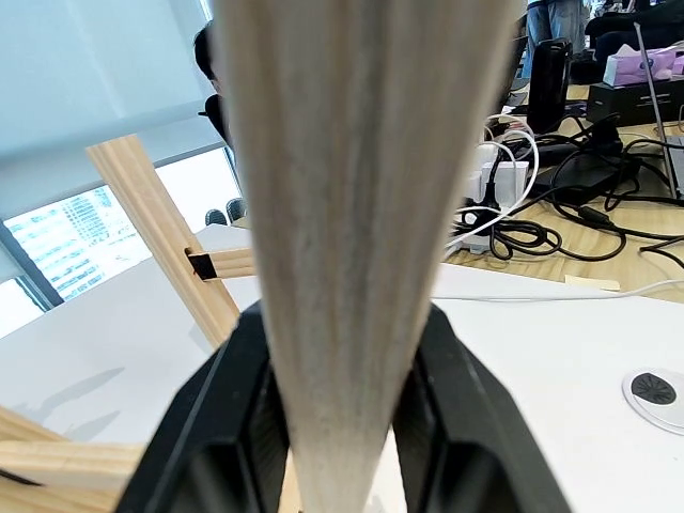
The nearer to the camera, of the point at (650, 381) and the point at (586, 245), is the point at (650, 381).
The nearer to the camera, of the point at (548, 298) and the point at (292, 145), is the point at (292, 145).
The nearer to the camera, of the point at (576, 389) and the point at (40, 275), is the point at (576, 389).
The camera depth at the point at (524, 172) is 47 cm.
The actual distance between the point at (650, 381) and the point at (524, 172) is close to 32 cm.
